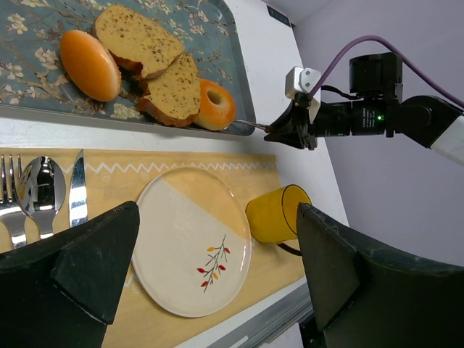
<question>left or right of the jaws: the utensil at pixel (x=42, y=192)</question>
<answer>left</answer>
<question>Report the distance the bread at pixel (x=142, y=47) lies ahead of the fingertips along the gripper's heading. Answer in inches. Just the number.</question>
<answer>11.3</answer>
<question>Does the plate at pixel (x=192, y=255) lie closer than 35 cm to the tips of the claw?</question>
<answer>Yes</answer>
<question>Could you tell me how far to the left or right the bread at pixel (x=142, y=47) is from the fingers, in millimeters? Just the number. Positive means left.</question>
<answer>108</answer>
